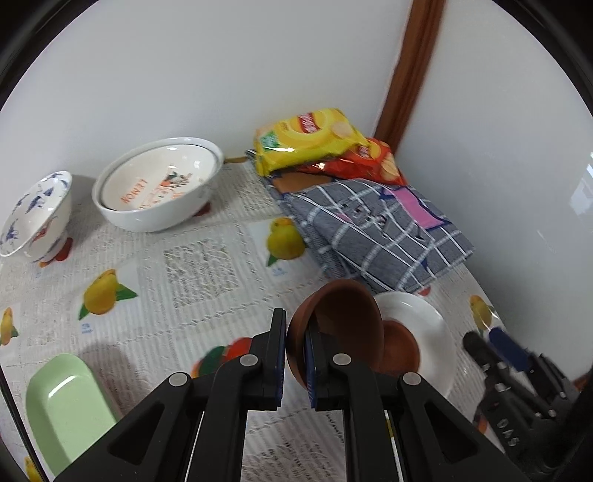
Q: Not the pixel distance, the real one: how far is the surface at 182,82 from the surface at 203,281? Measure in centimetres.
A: 31.5 cm
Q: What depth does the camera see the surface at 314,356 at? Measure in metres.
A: 0.076 m
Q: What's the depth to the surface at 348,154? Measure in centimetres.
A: 36.4 cm
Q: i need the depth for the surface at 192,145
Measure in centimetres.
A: 31.1 cm
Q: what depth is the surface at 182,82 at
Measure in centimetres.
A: 25.1 cm
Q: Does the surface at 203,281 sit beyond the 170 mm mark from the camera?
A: yes
